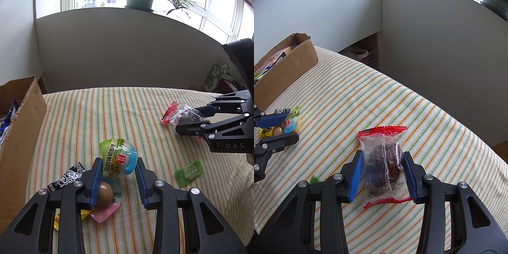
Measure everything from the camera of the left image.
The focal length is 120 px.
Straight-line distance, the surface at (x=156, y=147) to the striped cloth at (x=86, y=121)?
0.104 m
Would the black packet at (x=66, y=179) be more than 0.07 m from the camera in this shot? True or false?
true
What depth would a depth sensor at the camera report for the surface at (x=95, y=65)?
0.553 m
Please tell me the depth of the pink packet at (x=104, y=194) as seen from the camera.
0.100 m
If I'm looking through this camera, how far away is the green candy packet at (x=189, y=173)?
0.135 m
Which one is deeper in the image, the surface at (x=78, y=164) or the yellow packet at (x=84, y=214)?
the surface at (x=78, y=164)
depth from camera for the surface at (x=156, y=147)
0.155 m
